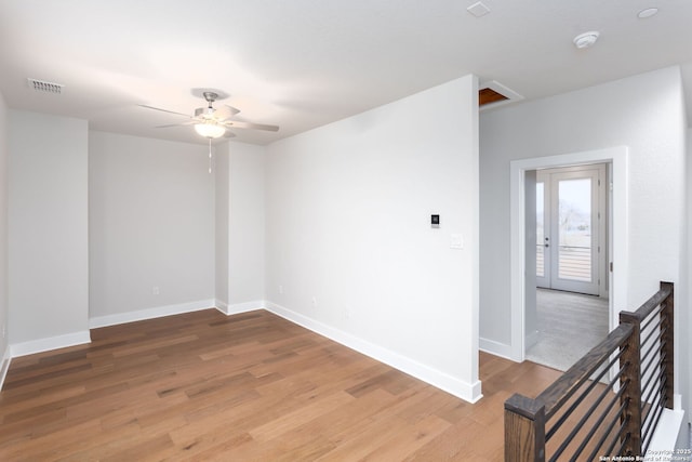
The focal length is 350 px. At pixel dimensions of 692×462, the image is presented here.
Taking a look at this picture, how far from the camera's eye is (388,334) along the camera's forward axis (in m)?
3.60

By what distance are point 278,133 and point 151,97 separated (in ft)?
5.74

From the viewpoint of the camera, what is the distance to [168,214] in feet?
17.4

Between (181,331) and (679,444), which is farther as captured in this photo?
(181,331)

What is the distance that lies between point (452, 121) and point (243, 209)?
354cm

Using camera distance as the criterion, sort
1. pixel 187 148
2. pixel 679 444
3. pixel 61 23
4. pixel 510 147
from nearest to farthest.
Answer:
pixel 61 23, pixel 679 444, pixel 510 147, pixel 187 148

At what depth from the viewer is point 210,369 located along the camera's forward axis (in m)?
3.46

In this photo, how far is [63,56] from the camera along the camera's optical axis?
2.47m

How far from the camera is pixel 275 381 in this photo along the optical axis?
321 centimetres

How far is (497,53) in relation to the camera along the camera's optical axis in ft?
8.02

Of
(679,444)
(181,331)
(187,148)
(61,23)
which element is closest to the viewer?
(61,23)

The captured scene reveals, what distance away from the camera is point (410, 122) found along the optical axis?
332 cm

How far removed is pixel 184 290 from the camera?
548cm

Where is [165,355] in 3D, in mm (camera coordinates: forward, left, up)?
(3803, 1936, -1337)

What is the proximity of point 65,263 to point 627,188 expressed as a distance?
18.4 ft

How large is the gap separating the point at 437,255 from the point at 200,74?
246 cm

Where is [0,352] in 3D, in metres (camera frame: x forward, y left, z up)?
(3.27, 3.19, -1.12)

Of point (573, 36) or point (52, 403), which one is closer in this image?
point (573, 36)

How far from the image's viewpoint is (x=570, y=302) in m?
6.22

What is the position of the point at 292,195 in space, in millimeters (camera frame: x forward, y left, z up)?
(5012, 759, 506)

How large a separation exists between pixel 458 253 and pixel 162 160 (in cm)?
445

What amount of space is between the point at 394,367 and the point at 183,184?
4.09 metres
